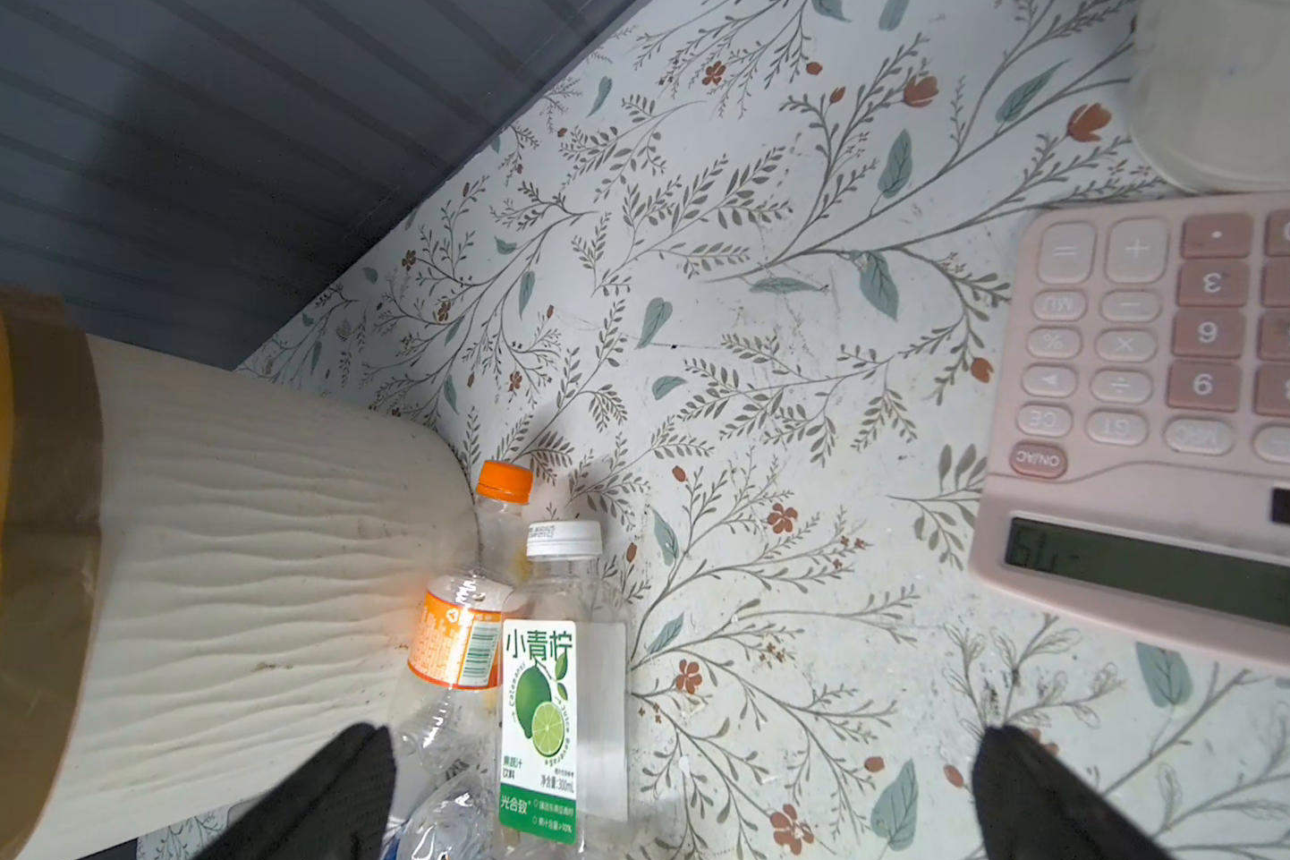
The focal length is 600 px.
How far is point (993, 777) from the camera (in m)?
0.091
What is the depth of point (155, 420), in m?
0.272
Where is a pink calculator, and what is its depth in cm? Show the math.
Pixel: (1237, 492)
Edge pixels: (1219, 196), (1239, 660)
Apparent size = √((1239 − 1219)² + (660 − 196)²) = 464 px
Physical size ≈ 14.4 cm
Depth = focal length × physical size / apparent size = 600 × 14.4 / 464 = 18.6 cm
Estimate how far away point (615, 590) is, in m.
0.337
